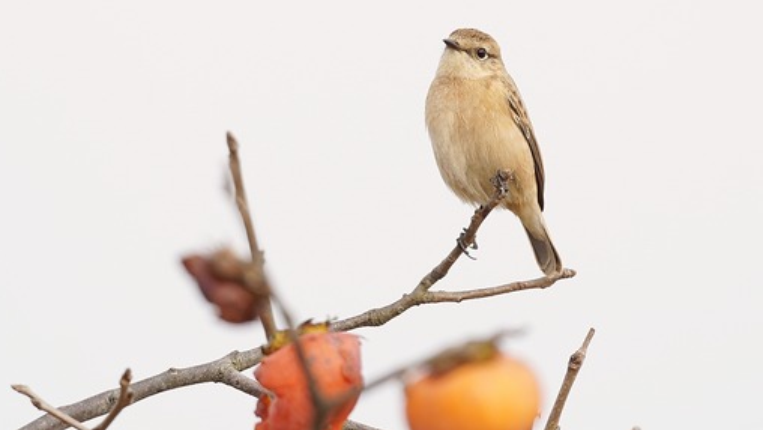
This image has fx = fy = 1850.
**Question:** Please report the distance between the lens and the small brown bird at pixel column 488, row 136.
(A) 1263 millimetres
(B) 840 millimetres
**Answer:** (B) 840 millimetres

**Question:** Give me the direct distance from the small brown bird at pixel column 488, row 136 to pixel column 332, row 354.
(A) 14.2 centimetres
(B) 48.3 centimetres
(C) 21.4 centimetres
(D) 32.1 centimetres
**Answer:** (B) 48.3 centimetres

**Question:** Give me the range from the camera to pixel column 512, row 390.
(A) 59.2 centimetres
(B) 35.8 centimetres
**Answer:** (B) 35.8 centimetres

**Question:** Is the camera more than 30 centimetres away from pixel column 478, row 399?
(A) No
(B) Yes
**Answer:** (B) Yes

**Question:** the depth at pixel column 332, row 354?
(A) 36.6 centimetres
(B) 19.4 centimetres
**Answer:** (A) 36.6 centimetres

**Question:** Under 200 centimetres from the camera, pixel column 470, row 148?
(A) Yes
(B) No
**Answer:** (A) Yes

